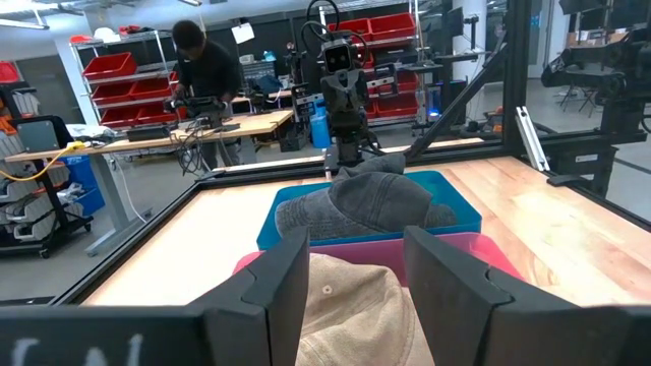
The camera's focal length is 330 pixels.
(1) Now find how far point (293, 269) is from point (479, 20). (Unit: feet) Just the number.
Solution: 14.8
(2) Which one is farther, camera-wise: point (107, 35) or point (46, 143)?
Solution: point (107, 35)
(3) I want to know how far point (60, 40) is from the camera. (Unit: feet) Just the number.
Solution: 14.4
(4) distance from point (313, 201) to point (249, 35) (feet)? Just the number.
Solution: 16.1
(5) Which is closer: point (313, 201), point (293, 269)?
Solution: point (293, 269)
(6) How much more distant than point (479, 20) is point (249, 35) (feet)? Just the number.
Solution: 3.1
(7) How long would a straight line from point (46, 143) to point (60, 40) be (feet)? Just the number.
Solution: 9.8
